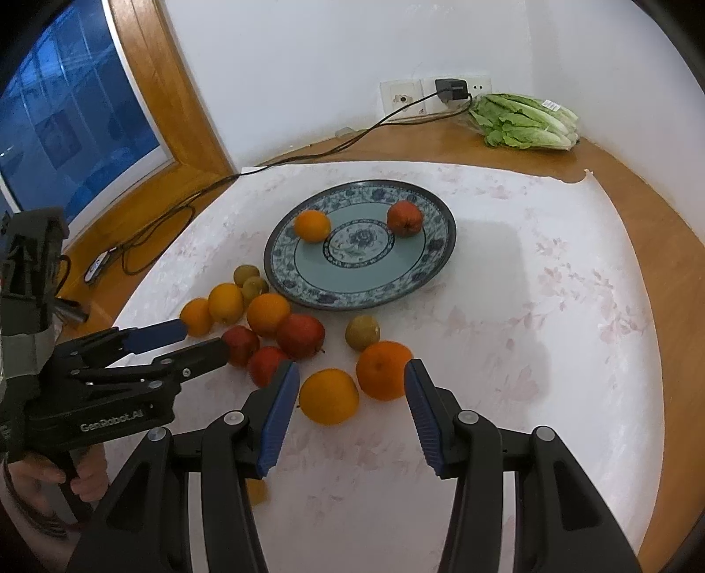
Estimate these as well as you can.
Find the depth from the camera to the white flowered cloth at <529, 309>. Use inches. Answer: 6.8 inches
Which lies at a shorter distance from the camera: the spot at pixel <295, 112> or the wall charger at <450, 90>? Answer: the wall charger at <450, 90>
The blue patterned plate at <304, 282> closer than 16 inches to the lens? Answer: yep
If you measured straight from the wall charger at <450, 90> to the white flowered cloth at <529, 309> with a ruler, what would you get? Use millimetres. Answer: 439 millimetres
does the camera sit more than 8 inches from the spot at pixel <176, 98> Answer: yep
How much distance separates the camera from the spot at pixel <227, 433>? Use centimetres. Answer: 6.7 centimetres
